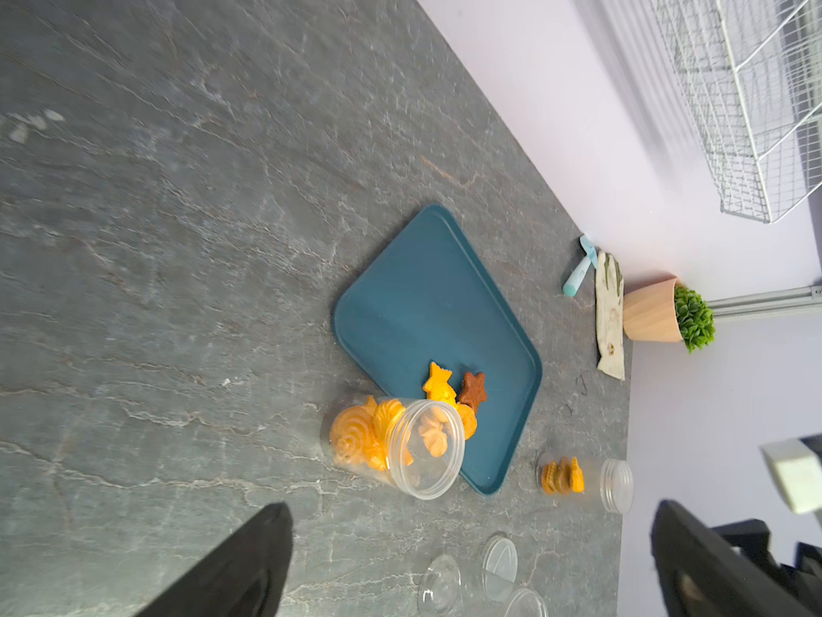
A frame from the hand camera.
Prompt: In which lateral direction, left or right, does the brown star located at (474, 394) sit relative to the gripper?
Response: right

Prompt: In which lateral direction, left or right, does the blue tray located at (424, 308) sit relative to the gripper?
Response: left

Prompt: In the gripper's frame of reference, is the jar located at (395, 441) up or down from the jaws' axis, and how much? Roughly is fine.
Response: down 9 cm

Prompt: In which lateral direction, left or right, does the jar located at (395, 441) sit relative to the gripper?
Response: left

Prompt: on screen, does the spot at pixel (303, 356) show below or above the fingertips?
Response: above

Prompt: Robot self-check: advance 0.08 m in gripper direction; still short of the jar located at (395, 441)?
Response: yep

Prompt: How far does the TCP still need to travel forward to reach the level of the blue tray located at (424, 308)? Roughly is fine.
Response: roughly 32 cm

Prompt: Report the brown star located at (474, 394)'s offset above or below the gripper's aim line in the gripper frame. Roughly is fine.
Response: down 19 cm

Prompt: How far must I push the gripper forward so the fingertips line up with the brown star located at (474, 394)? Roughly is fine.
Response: roughly 29 cm

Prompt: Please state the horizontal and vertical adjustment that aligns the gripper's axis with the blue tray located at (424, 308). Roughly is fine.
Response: left 4 cm, down 9 cm

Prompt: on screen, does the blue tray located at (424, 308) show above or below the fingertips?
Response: above

